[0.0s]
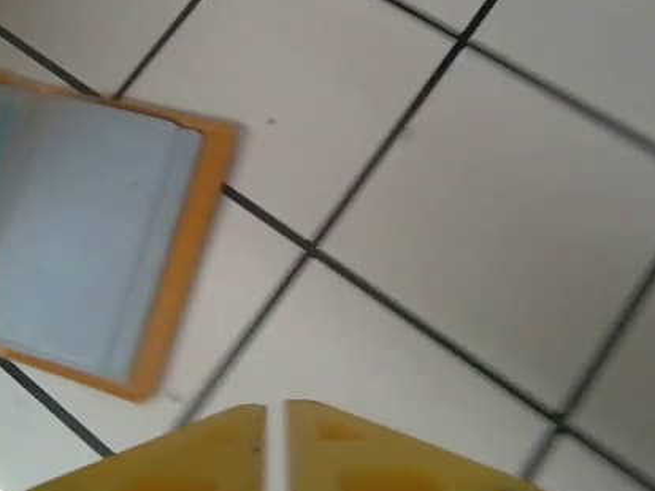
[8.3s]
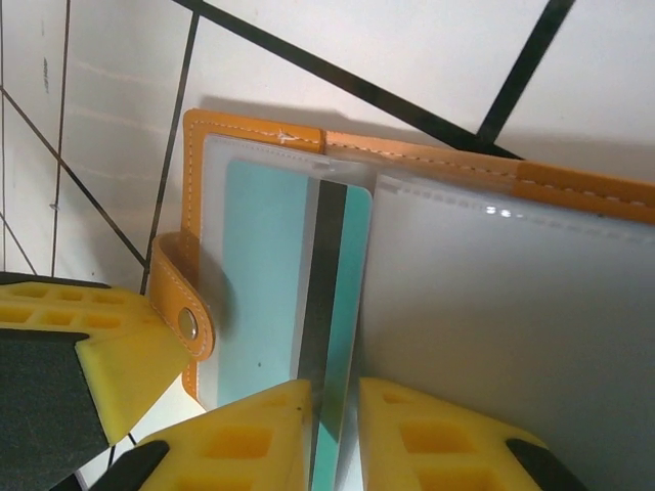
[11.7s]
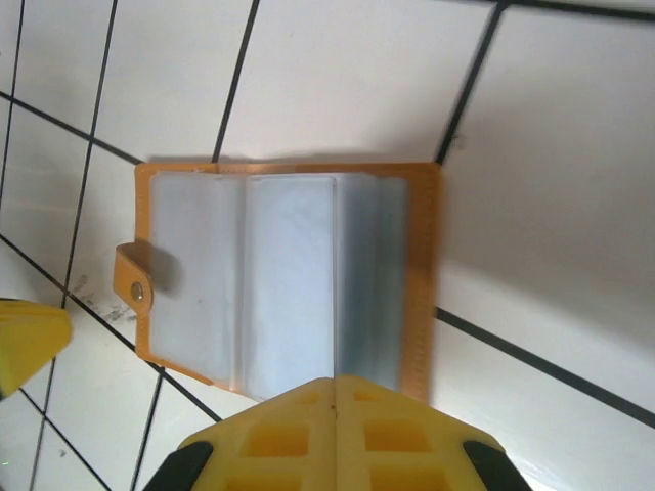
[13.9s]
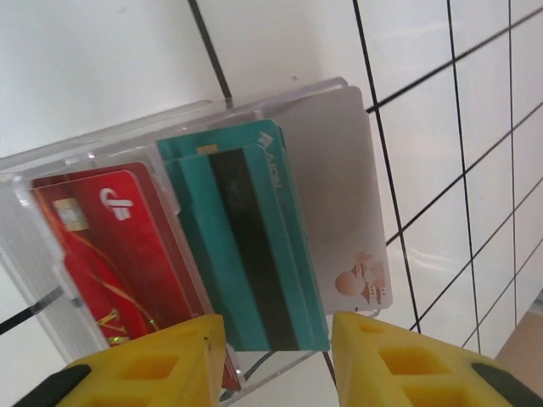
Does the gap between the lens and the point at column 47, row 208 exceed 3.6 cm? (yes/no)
yes

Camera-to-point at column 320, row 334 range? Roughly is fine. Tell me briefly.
13 cm or so.

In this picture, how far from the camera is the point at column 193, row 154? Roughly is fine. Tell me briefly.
That's 10 cm.

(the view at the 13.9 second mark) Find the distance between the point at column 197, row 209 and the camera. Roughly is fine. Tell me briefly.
Around 11 cm.

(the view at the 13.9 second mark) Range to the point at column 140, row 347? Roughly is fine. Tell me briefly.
The point at column 140, row 347 sits about 7 cm away.

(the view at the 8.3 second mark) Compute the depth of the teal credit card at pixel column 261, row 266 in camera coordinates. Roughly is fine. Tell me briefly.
It's roughly 11 cm from the lens.

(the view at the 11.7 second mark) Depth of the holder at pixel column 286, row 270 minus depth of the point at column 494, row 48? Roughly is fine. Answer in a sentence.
The holder at pixel column 286, row 270 is farther by 3 cm.

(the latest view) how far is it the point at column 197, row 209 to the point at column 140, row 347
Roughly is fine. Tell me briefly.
It comes to 5 cm.

